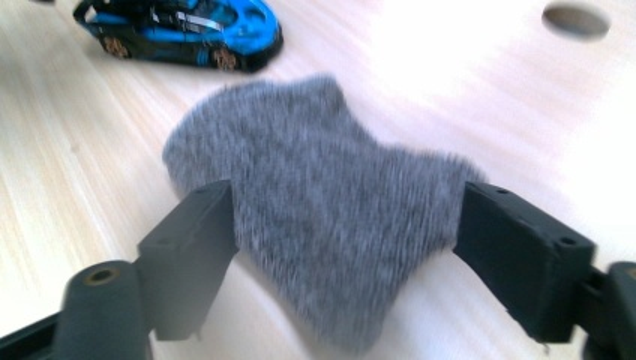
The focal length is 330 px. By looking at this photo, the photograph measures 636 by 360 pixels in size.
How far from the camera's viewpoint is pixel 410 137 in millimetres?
209

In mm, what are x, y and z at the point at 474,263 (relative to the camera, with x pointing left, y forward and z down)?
(-41, 85, 22)

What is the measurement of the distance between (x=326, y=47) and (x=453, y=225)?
0.172 m

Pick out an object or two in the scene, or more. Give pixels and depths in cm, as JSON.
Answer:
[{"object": "cloth", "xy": [330, 210], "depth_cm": 16.9}]

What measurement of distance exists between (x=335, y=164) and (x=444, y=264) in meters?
0.078

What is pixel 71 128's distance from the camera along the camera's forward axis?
0.221 meters

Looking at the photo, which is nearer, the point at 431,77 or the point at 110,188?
the point at 110,188

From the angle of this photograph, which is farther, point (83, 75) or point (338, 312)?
point (83, 75)

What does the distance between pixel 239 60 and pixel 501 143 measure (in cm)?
18.7

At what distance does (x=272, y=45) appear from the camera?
24.4cm

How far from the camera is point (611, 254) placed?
166 mm

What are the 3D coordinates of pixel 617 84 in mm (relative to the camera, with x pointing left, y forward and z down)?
(-211, 229, -67)

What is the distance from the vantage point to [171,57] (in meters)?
0.245

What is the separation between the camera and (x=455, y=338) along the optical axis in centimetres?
14.8

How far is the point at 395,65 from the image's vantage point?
24.5cm

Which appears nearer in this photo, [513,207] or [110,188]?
[513,207]

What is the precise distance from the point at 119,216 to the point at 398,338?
0.534 feet

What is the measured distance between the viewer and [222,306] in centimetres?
15.8
